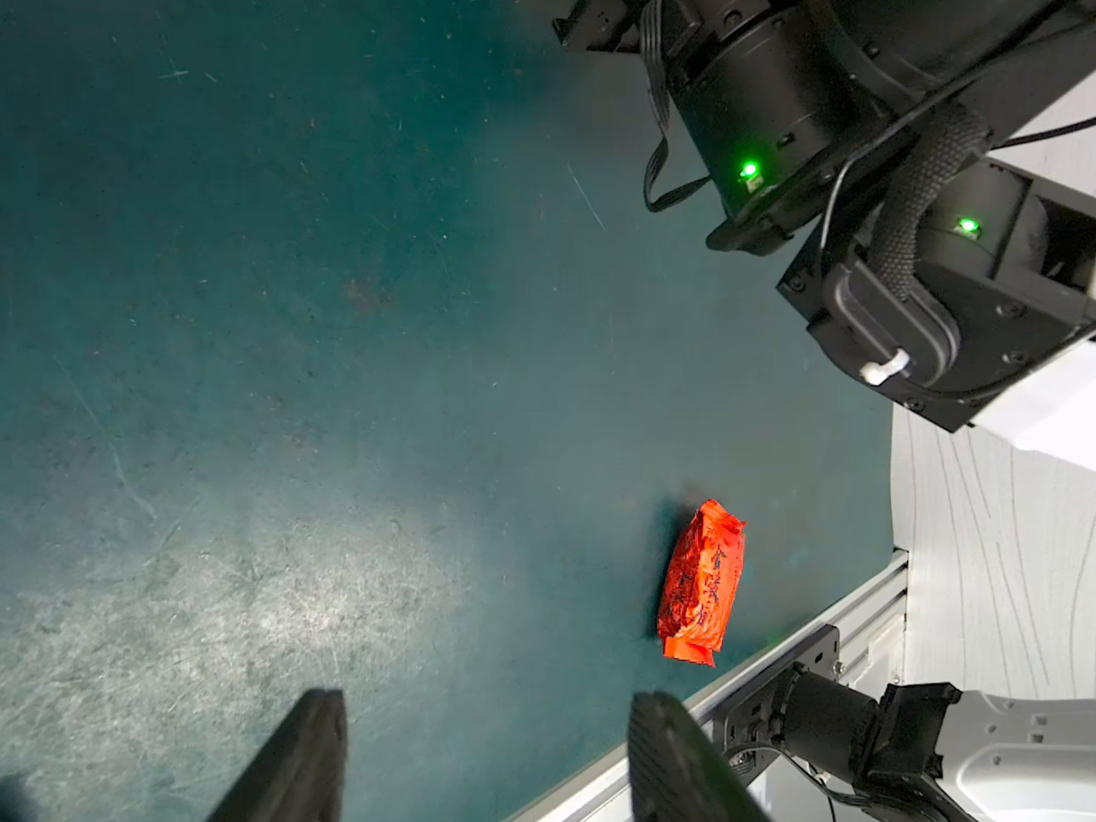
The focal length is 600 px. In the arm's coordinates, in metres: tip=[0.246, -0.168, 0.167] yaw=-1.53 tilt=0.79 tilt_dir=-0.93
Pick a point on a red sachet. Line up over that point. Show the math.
Red sachet: pixel (706, 567)
Spot straight below the gripper: (213, 518)
Gap right in the image ≈ 0.281 m
Gap up in the image ≈ -0.072 m
Image right, in the arm's axes = (cos(yaw), sin(yaw)) = (cos(-1.53), sin(-1.53)) = (0.041, -0.999)
Image up, in the arm's axes = (-sin(yaw), cos(yaw)) = (0.999, 0.041)
Move = gap right × image right + gap up × image up = 0.281 × (0.041, -0.999) + (-0.072) × (0.999, 0.041) = (-0.060, -0.284) m
Target = tip + move = (0.246, -0.168) + (-0.060, -0.284) = (0.186, -0.452) m
Length of the move = √((-0.060)² + (-0.284)²) = 0.290 m
Already lined up (within 0.02 m)? 0.290 ≥ 0.02, so no
